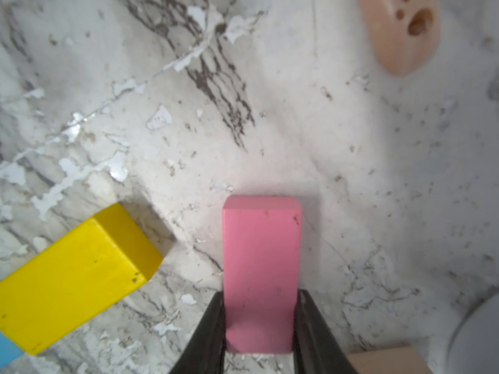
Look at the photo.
* **hand move to the pink block at pixel <263, 259>:** 0.2 cm to the right, 2.9 cm up, 0.3 cm back.
* **TCP centering move for the tan block at pixel <385, 361>:** 6.5 cm to the right, 3.2 cm down.
